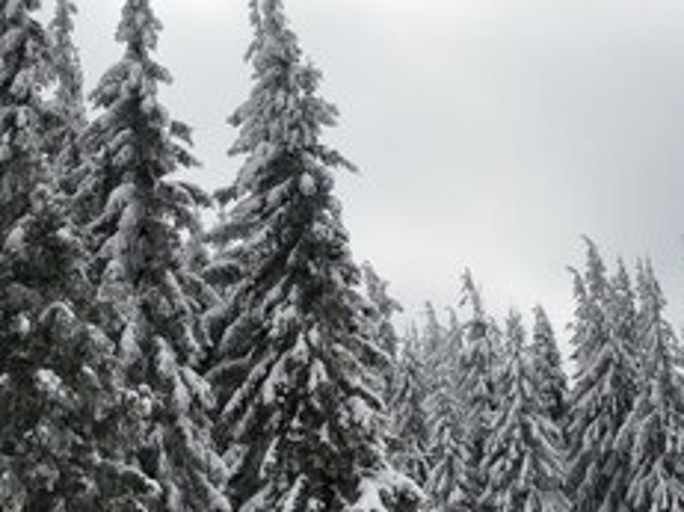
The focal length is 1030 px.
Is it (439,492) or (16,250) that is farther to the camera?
(439,492)

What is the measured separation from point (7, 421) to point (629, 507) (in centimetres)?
3358

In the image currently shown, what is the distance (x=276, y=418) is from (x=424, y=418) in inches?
1462

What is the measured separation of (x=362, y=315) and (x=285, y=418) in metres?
2.68

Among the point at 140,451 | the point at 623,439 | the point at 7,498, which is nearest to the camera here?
the point at 7,498

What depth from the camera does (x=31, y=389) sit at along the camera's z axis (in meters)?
17.0

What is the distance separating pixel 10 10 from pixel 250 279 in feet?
24.4

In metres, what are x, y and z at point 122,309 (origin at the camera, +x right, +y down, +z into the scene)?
(-4.21, 1.04, 19.93)

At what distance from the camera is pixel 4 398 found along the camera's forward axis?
56.0 feet

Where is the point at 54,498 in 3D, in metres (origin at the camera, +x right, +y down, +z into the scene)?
(-4.69, 3.98, 16.94)

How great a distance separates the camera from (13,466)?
1648 centimetres

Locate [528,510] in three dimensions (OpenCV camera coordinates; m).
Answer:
(8.27, 11.27, 45.36)

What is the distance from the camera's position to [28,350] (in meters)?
17.1

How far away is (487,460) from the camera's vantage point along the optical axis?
4765 centimetres

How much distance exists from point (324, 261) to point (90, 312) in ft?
18.8

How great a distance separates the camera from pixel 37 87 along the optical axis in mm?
19639

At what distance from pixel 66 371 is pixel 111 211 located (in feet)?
15.5

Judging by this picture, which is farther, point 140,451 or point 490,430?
point 490,430

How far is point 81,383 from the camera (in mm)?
17159

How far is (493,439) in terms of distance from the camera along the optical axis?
47.0 m

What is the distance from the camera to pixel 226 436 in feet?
73.9

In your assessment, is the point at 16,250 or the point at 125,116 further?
the point at 125,116

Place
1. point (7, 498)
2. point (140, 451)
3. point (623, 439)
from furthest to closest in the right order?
1. point (623, 439)
2. point (140, 451)
3. point (7, 498)
